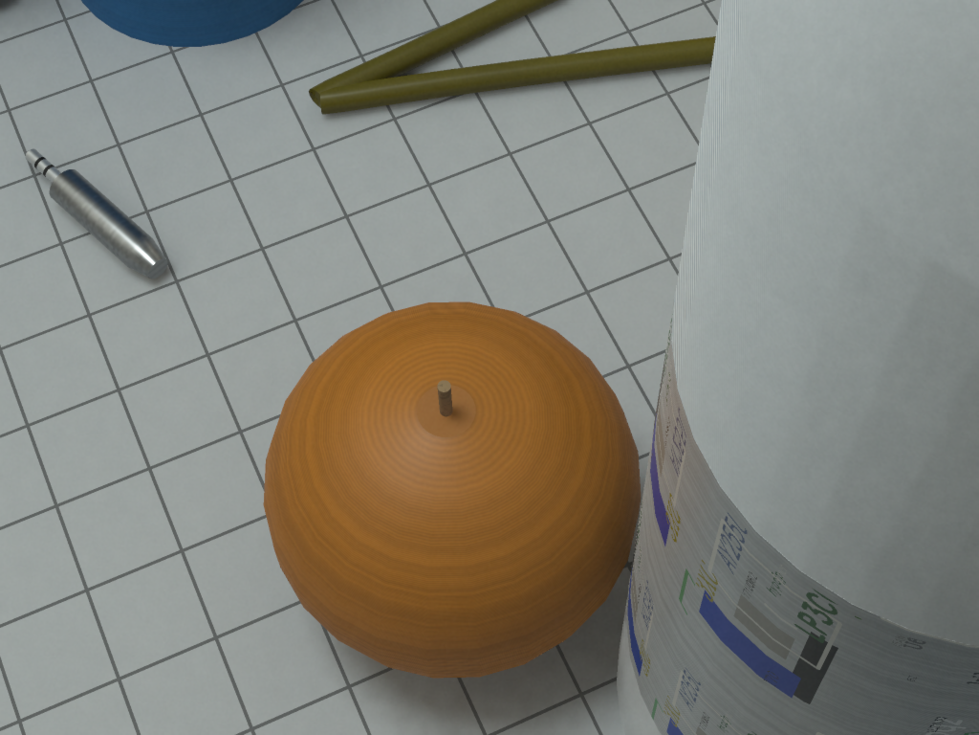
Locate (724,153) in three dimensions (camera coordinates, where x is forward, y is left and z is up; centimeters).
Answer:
(18.3, -2.5, 2.3)

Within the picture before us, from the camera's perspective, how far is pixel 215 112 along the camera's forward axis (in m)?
0.448

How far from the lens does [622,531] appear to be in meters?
0.340

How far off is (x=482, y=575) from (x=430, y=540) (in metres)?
0.012

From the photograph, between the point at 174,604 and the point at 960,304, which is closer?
the point at 960,304

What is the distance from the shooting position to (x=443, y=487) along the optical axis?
319mm

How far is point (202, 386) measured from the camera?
16.13 inches

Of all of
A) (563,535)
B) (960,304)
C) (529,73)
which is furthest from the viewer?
(529,73)

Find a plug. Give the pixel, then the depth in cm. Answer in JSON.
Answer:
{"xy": [101, 218], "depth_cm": 42.2}

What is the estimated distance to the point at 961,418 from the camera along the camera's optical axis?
17.0 centimetres

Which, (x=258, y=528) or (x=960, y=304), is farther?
(x=258, y=528)

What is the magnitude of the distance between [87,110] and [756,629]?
0.270 meters

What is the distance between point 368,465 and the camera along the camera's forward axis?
32.3cm

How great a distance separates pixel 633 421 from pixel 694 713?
0.380 feet

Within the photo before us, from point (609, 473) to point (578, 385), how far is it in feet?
0.061

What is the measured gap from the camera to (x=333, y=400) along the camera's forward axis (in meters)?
0.333

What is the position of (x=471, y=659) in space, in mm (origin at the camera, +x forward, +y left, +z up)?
(335, 3, -57)

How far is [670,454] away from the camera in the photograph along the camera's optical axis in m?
0.248
